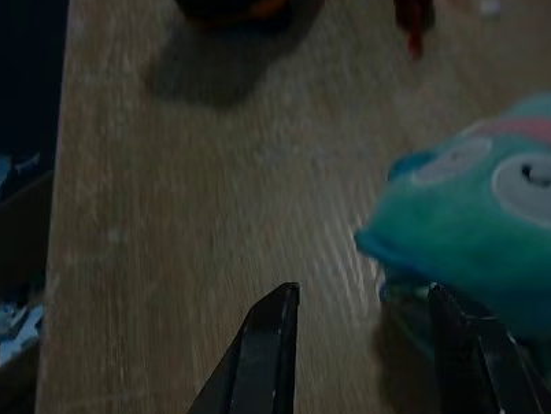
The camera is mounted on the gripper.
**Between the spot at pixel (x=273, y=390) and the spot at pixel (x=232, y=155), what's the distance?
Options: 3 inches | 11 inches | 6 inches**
6 inches

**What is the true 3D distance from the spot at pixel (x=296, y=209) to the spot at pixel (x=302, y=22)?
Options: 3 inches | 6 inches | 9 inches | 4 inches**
4 inches

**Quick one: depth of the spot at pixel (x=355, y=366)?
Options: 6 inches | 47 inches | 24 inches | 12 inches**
6 inches

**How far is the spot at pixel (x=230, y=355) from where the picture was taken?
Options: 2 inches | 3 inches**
3 inches

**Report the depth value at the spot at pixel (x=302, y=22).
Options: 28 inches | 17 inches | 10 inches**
10 inches

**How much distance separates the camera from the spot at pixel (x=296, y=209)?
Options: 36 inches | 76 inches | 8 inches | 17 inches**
8 inches

